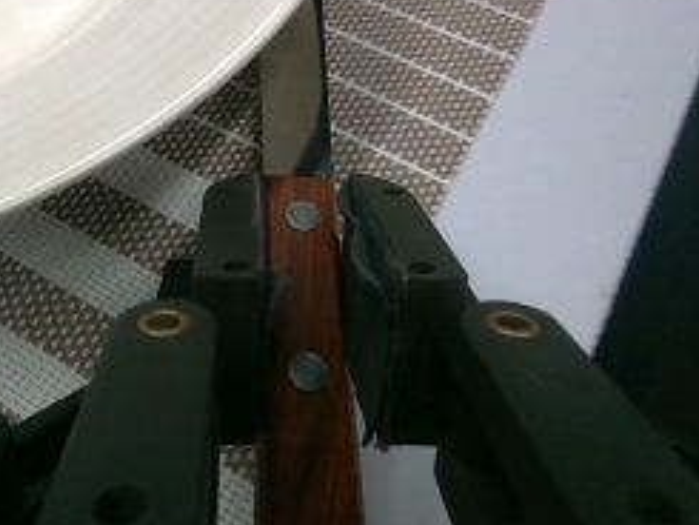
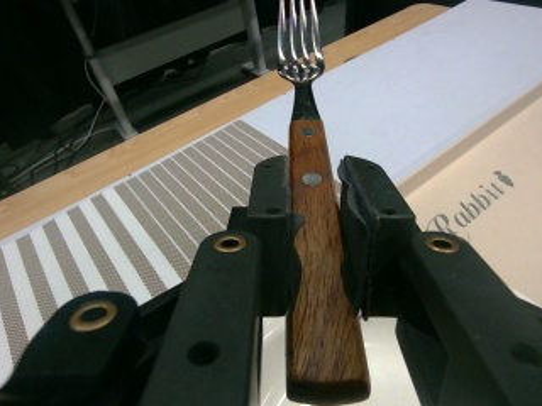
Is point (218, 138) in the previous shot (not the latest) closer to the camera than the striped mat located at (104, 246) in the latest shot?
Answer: yes
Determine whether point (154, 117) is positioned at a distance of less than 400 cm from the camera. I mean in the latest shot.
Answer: yes
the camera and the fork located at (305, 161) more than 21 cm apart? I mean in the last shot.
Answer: no
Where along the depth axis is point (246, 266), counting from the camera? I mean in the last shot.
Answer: 7.0 cm
